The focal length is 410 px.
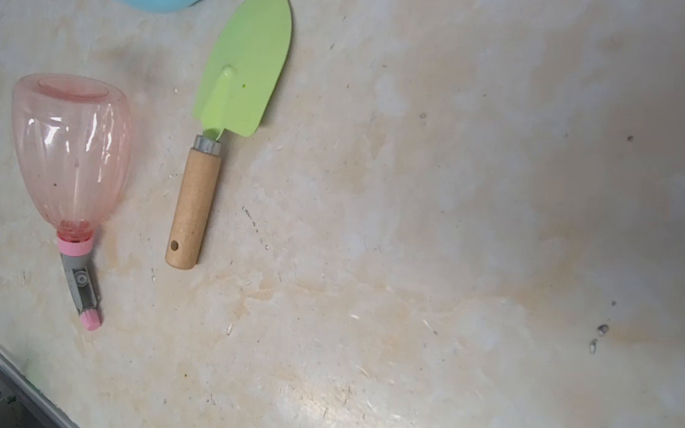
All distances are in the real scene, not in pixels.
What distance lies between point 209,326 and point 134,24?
25.2cm

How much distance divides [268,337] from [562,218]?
0.529ft

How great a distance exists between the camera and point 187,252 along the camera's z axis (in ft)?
0.865

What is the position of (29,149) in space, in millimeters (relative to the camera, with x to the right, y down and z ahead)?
(-223, -43, 258)

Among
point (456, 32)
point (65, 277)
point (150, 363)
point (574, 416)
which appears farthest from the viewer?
point (65, 277)

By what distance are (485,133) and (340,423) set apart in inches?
6.06

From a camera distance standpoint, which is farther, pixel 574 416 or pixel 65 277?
pixel 65 277

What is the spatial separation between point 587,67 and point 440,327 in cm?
11.6

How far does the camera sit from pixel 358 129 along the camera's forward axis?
0.230m

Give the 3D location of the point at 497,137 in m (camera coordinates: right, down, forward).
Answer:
(0.065, -0.030, 0.200)

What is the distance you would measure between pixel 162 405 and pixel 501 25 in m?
0.308

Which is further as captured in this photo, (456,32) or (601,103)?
(456,32)

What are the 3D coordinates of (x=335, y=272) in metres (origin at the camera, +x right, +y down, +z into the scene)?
(-0.006, 0.031, 0.230)

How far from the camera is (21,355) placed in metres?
0.397

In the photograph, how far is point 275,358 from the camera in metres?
0.243

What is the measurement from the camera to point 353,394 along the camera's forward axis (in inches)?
8.65

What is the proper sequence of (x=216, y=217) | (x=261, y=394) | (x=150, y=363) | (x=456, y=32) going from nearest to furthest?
(x=456, y=32) < (x=261, y=394) < (x=216, y=217) < (x=150, y=363)

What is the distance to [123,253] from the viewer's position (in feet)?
1.055

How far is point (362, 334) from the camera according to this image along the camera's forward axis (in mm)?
220

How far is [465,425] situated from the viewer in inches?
7.66

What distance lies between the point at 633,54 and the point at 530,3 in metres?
0.044

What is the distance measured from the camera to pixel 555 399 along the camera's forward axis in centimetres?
18.2
